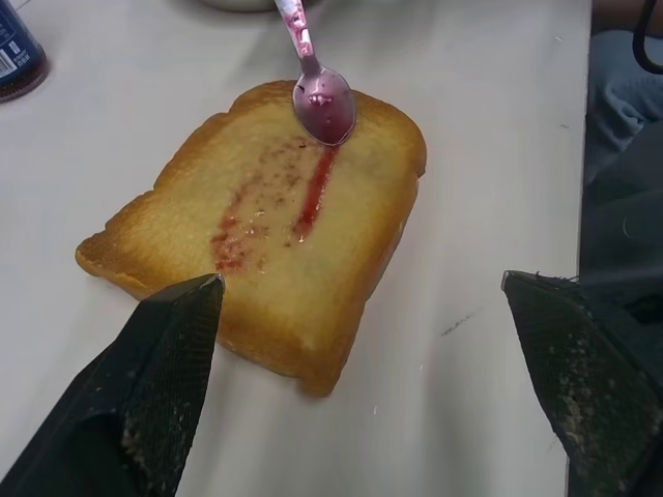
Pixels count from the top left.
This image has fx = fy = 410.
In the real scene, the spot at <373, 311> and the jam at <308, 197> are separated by 5.3 cm, point to point.
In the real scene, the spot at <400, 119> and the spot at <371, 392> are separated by 12.3 cm, point to point.
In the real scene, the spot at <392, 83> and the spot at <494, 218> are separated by 10.3 cm, point to point.
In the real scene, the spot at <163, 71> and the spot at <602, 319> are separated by 26.3 cm, point to point.
